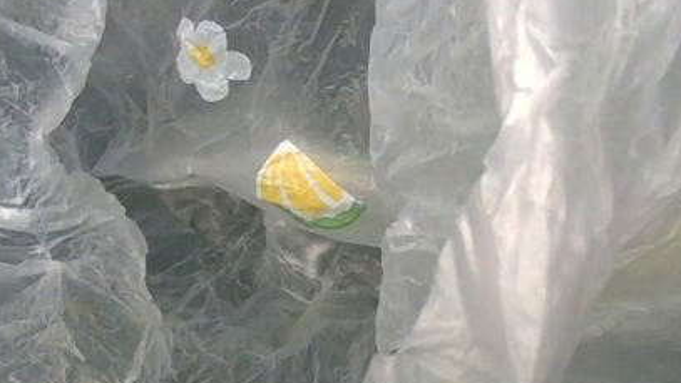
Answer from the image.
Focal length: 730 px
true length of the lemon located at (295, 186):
45 mm
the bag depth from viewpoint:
310 mm
